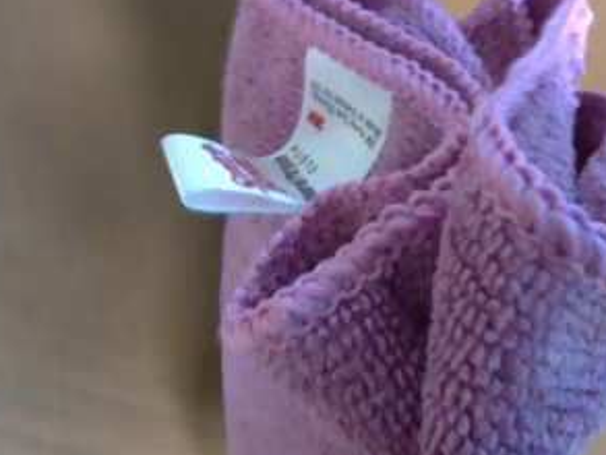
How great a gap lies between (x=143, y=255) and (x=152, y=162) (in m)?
0.03

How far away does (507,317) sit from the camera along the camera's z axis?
67 mm

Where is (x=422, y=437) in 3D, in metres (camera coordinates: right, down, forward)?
(0.013, 0.023, 0.073)

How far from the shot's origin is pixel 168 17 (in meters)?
0.21

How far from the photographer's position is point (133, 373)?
0.21m

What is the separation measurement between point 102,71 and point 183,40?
25 mm

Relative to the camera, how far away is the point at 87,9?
199 millimetres

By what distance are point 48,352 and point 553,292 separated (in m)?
0.16

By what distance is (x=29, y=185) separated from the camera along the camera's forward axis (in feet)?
0.64

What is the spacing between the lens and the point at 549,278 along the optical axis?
66 mm

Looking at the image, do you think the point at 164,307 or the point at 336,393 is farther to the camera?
the point at 164,307

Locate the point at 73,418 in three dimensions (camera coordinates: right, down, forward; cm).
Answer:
(-6.1, 5.2, 20.1)

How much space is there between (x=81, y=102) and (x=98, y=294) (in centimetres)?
5.4

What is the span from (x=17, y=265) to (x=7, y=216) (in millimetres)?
13

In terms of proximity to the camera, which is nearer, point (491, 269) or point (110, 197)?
point (491, 269)

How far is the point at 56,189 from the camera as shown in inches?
7.78

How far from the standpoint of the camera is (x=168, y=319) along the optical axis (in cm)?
21.3

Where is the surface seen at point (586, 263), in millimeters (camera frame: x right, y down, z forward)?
(29, 4, 65)

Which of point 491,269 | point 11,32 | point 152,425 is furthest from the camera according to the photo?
point 152,425

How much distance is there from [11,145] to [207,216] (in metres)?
0.06

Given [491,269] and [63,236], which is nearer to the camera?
[491,269]

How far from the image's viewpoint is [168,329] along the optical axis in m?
0.21

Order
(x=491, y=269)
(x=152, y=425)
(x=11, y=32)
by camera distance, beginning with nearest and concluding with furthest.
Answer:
(x=491, y=269) < (x=11, y=32) < (x=152, y=425)
